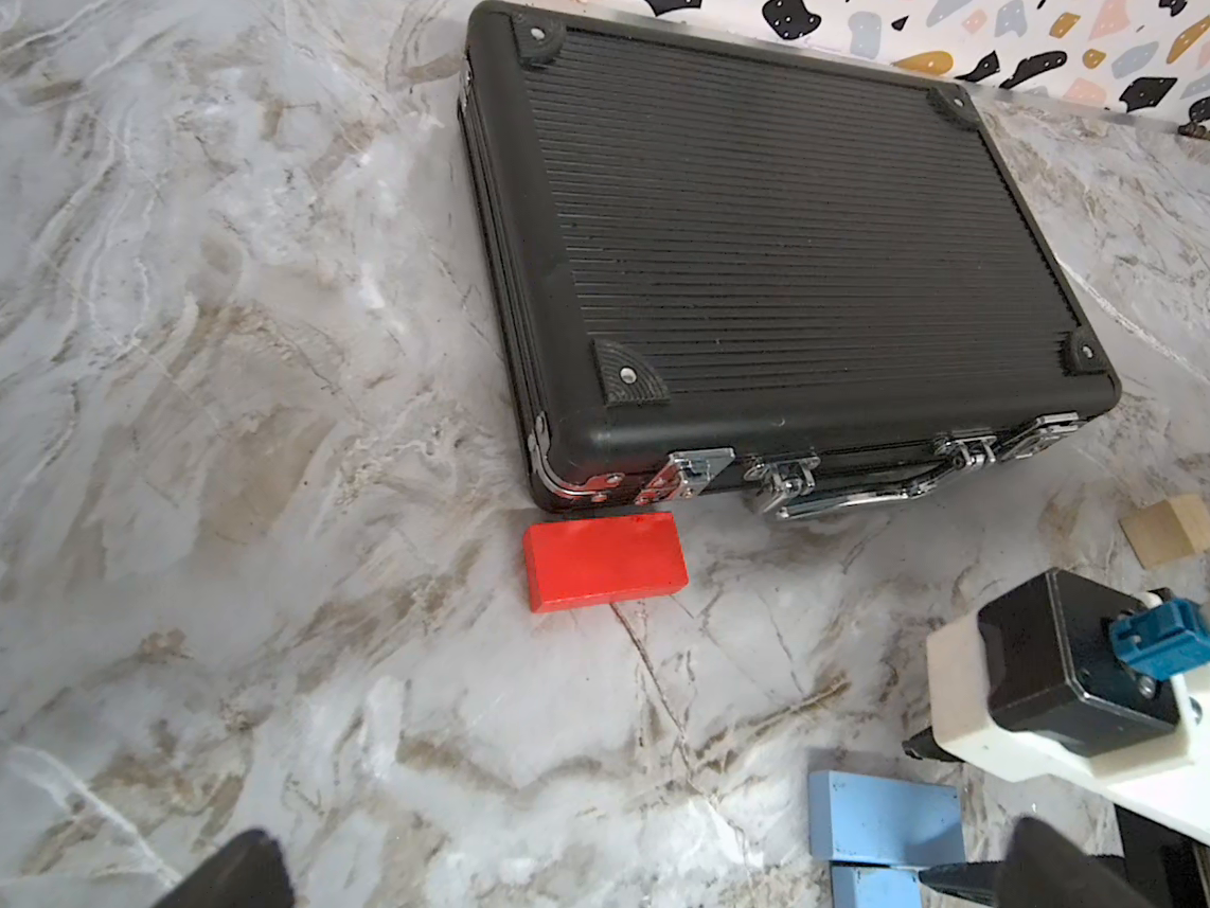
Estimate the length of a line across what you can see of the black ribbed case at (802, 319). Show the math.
Real size ≈ 21.8 cm
Endpoints: (752, 46), (838, 511)
Apparent size = √((838 - 752)² + (511 - 46)²) = 473 px
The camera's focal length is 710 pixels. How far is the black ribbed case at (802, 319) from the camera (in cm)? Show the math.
Distance = focal length × real size / apparent size = 710 × 21.8 / 473 = 32.7 cm
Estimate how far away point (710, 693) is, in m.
0.282
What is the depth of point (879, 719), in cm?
30.4
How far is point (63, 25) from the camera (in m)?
0.299
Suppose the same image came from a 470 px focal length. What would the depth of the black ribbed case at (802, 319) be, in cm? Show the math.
Distance = focal length × real size / apparent size = 470 × 21.8 / 473 = 21.7 cm
